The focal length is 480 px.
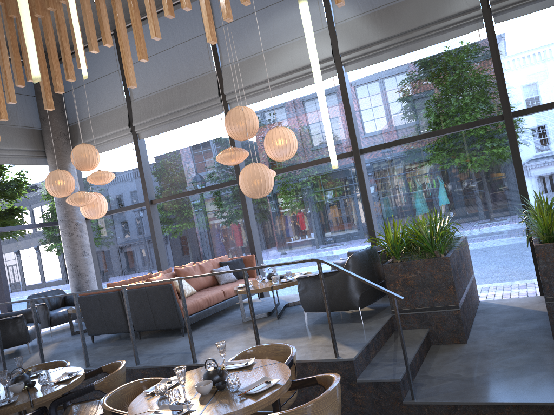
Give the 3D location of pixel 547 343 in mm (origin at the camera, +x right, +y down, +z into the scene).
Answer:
(2509, 1261, 4445)

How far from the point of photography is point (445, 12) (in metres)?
6.40

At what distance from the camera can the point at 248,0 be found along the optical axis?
15.5ft

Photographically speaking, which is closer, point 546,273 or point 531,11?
point 546,273

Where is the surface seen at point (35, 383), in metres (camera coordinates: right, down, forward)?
(-2.14, 1.56, 4.26)

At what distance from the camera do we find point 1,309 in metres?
8.48

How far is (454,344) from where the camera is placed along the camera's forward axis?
16.1ft

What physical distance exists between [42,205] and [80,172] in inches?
1187

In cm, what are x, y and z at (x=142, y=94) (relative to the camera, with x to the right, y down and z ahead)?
(-249, -209, 890)

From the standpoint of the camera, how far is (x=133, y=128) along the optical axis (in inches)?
356

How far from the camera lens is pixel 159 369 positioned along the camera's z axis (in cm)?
491

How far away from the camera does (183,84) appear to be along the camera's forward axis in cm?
846

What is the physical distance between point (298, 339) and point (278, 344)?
0.93 meters

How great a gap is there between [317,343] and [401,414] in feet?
3.40

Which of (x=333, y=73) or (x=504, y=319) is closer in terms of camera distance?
(x=504, y=319)

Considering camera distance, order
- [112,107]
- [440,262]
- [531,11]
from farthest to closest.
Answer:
[112,107]
[531,11]
[440,262]

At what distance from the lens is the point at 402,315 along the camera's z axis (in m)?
5.14

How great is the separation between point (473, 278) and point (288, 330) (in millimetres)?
2720

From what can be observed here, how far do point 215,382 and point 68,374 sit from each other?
72.1 inches

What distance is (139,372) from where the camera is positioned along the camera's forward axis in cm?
504

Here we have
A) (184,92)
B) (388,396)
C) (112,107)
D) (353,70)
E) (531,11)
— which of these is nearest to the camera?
(388,396)

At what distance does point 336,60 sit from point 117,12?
322cm

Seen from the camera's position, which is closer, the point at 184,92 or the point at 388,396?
the point at 388,396
